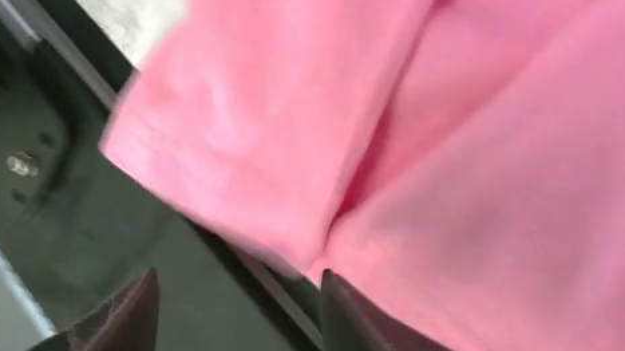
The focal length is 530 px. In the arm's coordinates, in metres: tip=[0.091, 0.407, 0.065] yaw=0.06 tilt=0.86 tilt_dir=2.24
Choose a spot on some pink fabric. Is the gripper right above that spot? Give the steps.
Pink fabric: pixel (410, 91)
Going straight down, the gripper lands at: (316, 246)
Error right in the image: about 0.032 m
Error up in the image: about 0.054 m
Image right, in the arm's axes = (cos(yaw), sin(yaw)) = (cos(0.06), sin(0.06)) = (0.998, 0.060)
Image up, in the arm's axes = (-sin(yaw), cos(yaw)) = (-0.060, 0.998)
Move = error right * image right + error up * image up = 0.032 * (0.998, 0.060) + 0.054 * (-0.060, 0.998) = (0.029, 0.056) m
New position = tip + move = (0.091, 0.407) + (0.029, 0.056) = (0.120, 0.463) m
Length of the move = sqrt(0.029^2 + 0.056^2) = 0.063 m
Lined up (within 0.02 m)? 0.063 >= 0.02, so no
